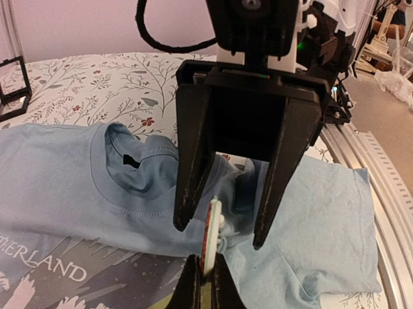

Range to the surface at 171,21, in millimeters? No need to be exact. 464
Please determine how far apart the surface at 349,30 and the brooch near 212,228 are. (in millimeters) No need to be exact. 352
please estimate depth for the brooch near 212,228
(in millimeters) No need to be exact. 87
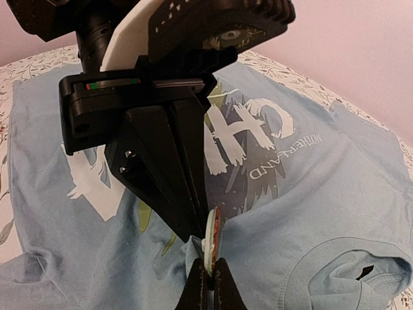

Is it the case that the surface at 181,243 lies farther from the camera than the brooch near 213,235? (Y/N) Y
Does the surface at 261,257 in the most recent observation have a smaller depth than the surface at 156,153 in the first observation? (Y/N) Y
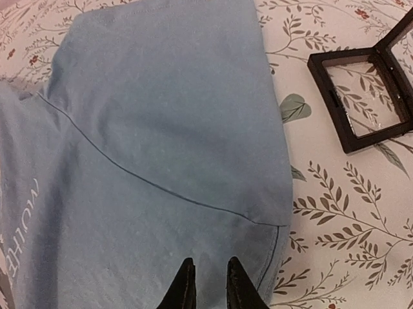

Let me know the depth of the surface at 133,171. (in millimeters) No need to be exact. 129
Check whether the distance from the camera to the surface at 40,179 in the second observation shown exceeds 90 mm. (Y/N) Y
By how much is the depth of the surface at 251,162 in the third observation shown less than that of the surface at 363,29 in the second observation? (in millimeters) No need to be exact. 238
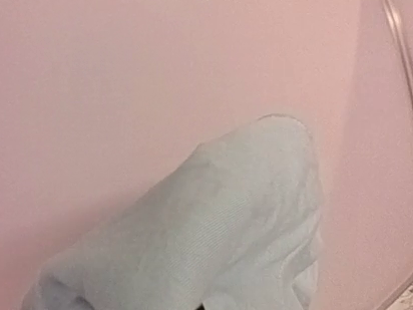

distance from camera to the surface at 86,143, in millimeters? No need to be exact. 467
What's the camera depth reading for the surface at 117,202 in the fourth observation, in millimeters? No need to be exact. 490
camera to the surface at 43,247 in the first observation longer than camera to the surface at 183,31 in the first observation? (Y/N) N
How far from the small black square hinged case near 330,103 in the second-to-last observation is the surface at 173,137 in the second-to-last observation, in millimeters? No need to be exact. 101
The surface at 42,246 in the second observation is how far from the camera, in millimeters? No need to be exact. 126
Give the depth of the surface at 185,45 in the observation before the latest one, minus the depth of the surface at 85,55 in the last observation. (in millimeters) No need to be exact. -314
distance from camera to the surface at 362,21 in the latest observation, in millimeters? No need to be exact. 726
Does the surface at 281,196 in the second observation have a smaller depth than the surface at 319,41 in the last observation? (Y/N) Y
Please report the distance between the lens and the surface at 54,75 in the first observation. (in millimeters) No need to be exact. 378
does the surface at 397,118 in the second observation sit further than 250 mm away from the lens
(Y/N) Y
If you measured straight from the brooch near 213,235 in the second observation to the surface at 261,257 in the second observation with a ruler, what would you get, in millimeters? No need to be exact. 82
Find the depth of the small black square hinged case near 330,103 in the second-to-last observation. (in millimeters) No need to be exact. 122
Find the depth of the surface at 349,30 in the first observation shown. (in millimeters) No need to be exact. 253
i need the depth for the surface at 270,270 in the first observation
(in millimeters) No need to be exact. 165
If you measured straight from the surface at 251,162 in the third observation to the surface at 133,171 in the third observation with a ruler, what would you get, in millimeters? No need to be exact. 70
